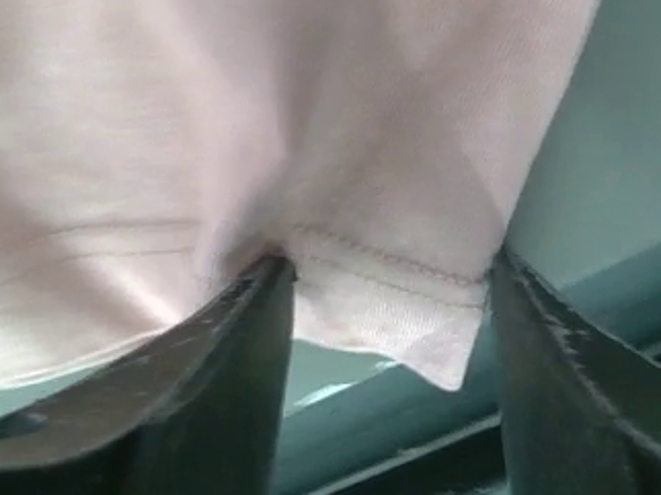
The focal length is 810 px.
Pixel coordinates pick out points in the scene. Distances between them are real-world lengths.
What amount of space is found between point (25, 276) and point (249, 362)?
0.222 ft

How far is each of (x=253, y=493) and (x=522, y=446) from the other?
1.40 inches

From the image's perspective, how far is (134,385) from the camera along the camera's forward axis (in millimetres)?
90

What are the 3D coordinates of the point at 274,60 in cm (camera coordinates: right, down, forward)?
(-0.9, -2.9, 12.5)

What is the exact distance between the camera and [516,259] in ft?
0.454

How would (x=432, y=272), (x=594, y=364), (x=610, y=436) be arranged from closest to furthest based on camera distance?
1. (x=610, y=436)
2. (x=594, y=364)
3. (x=432, y=272)

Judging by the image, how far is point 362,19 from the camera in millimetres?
122

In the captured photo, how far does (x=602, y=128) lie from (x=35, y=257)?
10.3cm

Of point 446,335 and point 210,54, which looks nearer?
point 210,54

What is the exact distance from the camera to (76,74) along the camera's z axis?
133 mm

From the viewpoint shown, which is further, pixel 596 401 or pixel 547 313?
pixel 547 313

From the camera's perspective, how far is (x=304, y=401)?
0.173m

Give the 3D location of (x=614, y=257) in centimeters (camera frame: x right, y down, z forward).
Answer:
(5.2, 0.2, 14.4)

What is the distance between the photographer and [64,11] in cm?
12.7

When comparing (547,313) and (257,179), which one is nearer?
(547,313)

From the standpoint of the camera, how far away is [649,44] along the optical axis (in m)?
0.120

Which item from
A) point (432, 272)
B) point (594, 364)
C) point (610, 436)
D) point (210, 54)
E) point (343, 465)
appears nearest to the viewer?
point (610, 436)

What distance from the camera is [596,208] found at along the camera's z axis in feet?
0.454

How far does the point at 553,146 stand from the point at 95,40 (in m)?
0.077

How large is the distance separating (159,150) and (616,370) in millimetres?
84

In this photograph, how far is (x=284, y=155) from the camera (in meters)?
0.134

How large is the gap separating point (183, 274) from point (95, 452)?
0.091m

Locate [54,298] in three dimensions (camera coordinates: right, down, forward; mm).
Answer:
(-51, 9, 157)
